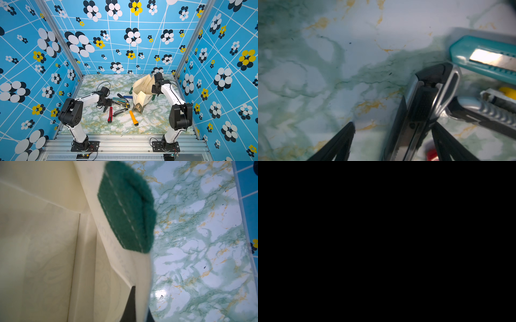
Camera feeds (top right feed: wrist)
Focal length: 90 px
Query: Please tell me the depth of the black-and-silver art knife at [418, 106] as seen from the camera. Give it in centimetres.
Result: The camera is 7.3 centimetres from the black-and-silver art knife at [418, 106].
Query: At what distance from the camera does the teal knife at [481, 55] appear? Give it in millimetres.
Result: It's about 74 millimetres away.
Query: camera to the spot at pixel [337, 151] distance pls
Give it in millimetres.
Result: Maybe 70 millimetres.
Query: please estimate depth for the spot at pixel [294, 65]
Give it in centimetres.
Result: Somewhere near 8.5 centimetres.
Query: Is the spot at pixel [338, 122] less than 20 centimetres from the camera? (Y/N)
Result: Y
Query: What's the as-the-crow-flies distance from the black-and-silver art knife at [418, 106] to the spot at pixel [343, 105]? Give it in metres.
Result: Around 0.075 metres.
